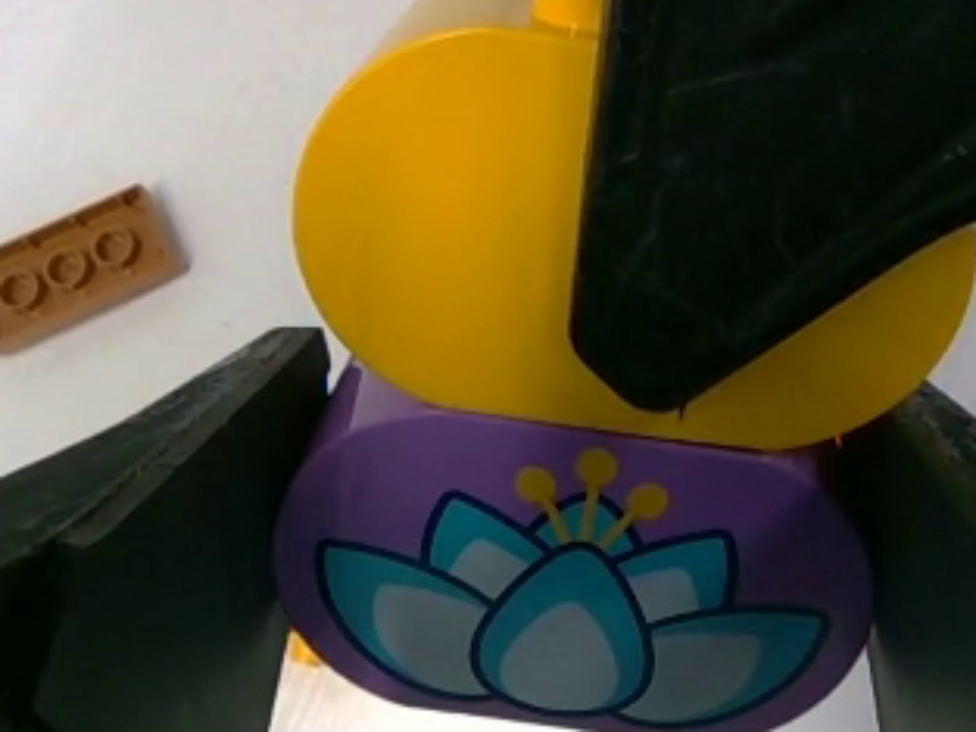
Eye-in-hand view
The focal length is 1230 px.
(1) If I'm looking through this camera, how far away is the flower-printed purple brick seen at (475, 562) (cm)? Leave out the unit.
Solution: 12.2
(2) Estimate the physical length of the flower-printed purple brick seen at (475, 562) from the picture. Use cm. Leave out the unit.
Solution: 6.0
